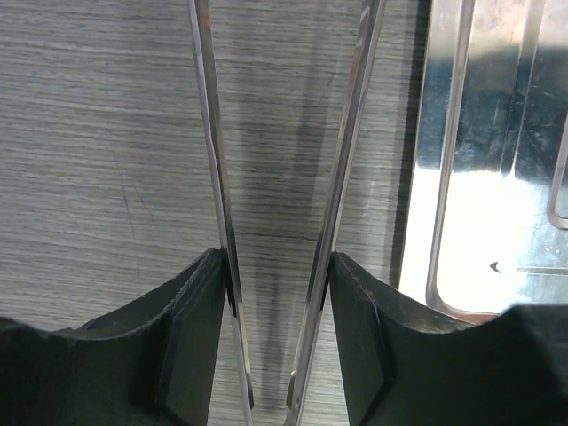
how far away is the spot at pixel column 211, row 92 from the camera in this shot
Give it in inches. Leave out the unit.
5.8
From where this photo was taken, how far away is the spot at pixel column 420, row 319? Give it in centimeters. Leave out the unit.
7.5
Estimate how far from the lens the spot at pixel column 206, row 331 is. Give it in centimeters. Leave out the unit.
10.9
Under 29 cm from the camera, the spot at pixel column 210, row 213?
yes
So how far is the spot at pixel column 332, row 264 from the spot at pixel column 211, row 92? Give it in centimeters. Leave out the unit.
8.8
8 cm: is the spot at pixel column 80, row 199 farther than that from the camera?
yes
